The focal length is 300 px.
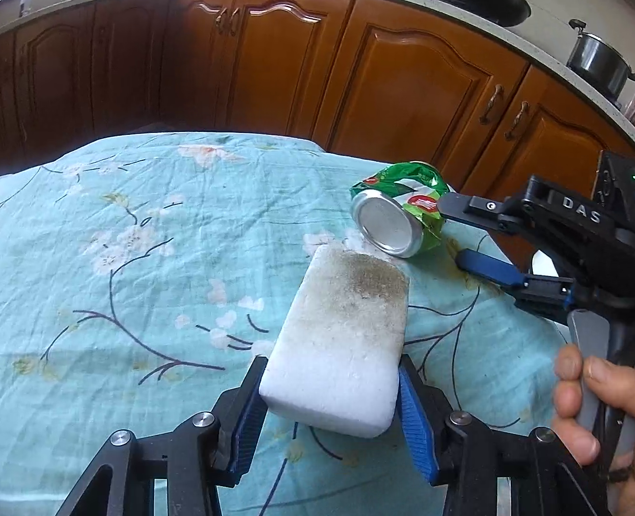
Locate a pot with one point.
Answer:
[602,62]

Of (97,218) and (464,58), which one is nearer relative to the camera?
(97,218)

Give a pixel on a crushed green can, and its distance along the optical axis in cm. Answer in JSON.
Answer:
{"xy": [397, 213], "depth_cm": 17.9}

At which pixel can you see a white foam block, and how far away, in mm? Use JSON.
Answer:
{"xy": [342, 323], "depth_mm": 112}

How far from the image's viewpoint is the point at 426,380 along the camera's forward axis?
13.0cm

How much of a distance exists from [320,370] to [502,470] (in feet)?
0.22

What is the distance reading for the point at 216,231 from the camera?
6.64 inches

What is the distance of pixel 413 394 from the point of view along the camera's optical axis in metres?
0.08

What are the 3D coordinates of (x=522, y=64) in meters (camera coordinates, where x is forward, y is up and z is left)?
(0.416, 0.418, -0.408)

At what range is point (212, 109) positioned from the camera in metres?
0.92

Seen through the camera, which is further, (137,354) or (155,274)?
(155,274)

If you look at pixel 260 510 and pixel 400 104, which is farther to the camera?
pixel 400 104

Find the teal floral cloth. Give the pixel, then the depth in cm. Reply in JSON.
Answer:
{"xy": [88, 293], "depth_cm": 12.0}

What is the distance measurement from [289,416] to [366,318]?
0.156 ft

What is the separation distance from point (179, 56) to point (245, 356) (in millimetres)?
1192

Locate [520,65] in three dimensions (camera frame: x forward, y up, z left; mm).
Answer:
(421, 415, -404)

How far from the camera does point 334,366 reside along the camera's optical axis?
99 mm

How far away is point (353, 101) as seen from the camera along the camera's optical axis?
68.1 cm

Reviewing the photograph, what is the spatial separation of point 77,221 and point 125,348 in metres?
0.10

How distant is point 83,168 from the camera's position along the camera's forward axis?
18.6cm

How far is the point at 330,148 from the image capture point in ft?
2.58
